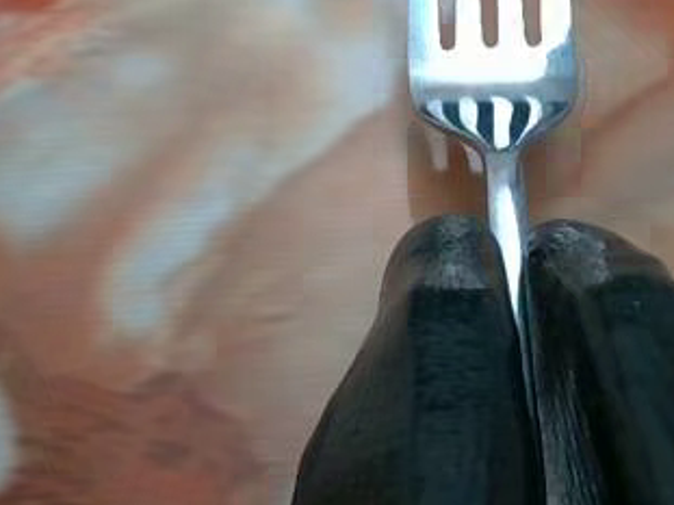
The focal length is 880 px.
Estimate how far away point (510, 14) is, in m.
0.139
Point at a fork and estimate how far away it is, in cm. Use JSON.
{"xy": [499, 94], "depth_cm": 13.1}
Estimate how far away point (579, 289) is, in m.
0.085
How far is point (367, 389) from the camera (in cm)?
8.1
